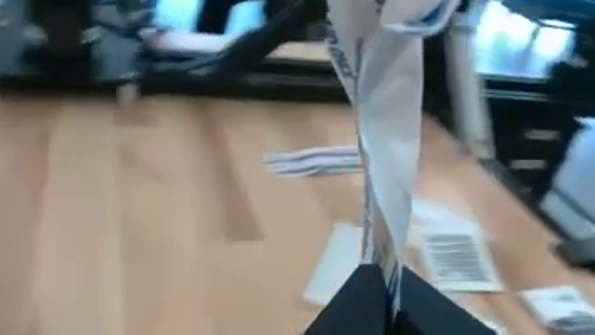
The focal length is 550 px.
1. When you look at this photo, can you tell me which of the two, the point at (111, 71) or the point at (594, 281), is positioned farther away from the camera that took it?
the point at (111, 71)
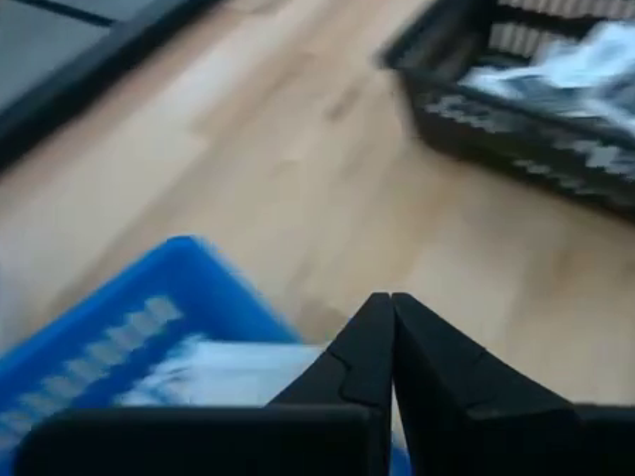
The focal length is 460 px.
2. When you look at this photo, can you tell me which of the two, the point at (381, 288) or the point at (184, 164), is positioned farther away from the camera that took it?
the point at (184, 164)
